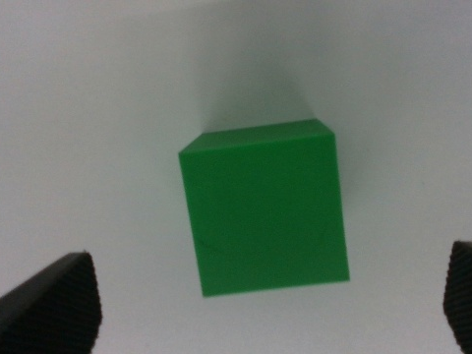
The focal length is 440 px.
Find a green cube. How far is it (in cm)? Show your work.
Pixel: (262, 180)
Endpoints: (190, 215), (340, 198)
Apparent size = √((340 - 190)² + (215 - 198)²) = 151 px
Physical size ≈ 4.7 cm
Depth = focal length × physical size / apparent size = 440 × 4.7 / 151 = 13.7 cm
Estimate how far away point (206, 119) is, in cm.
18.3
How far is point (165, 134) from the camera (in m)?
0.184
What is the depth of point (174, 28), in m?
0.176
